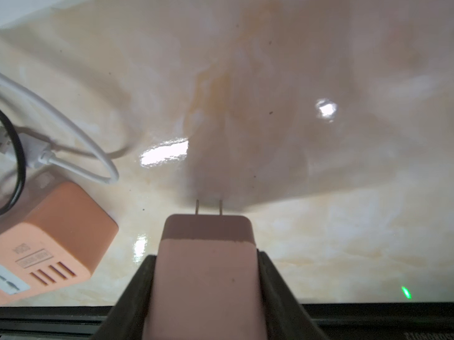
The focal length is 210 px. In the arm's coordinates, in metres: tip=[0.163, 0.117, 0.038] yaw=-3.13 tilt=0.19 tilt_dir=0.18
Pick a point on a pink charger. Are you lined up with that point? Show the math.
Pink charger: pixel (206, 278)
Going straight down, the gripper lands at: (215, 212)
Error right in the picture ≈ 0.003 m
Error up in the picture ≈ 0.013 m, after correcting for the viewing angle (in raw pixels, the point is below the landing spot)
Picture right, in the arm's axes = (cos(yaw), sin(yaw)) = (cos(-3.13), sin(-3.13)) = (-1.000, -0.012)
Picture up, in the arm's axes = (-sin(yaw), cos(yaw)) = (0.012, -1.000)
Move = error right · picture right + error up · picture up = 0.003 · (-1.000, -0.012) + 0.013 · (0.012, -1.000) = (-0.003, -0.013) m
New position = tip + move = (0.163, 0.117) + (-0.003, -0.013) = (0.160, 0.104) m
Length of the move = √((-0.003)² + (-0.013)²) = 0.013 m
Lined up (within 0.02 m)? 0.013 < 0.02, so yes
